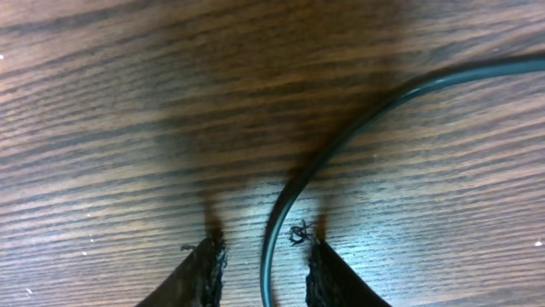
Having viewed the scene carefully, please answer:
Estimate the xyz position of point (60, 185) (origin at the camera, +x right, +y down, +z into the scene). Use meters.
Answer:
(-0.069, 0.011, 0.090)

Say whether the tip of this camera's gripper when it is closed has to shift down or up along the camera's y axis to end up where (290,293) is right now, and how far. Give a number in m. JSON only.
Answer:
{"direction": "down", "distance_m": 0.020}

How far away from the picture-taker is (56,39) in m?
0.068

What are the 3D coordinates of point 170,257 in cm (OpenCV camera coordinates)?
(-3.7, 3.9, 10.3)

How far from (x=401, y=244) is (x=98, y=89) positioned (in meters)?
0.103

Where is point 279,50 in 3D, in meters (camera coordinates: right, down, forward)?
(0.002, -0.024, 0.066)

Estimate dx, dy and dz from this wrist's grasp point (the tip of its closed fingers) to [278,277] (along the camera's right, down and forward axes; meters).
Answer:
(0.004, 0.012, 0.008)

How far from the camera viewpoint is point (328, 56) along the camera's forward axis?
0.066 meters

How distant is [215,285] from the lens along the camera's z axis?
0.082m

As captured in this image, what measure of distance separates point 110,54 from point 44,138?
37 millimetres

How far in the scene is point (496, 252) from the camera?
0.090 meters

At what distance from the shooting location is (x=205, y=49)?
67mm

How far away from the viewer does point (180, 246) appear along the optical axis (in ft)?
0.326

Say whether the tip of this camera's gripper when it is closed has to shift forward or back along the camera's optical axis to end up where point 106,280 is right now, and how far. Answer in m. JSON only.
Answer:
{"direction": "forward", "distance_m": 0.017}

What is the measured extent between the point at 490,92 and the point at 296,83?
0.047 metres

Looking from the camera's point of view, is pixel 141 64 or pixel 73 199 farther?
pixel 73 199

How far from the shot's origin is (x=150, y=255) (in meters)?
0.103

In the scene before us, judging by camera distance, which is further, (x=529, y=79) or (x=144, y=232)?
(x=144, y=232)

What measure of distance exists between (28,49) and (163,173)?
46mm

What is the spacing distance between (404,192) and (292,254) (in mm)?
43

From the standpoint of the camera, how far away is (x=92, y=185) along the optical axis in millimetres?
89

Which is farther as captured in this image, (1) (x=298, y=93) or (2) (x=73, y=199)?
(2) (x=73, y=199)

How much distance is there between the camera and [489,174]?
7.7cm

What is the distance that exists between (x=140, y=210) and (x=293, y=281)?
6.1 centimetres

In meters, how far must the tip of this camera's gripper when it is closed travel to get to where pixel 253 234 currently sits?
0.009
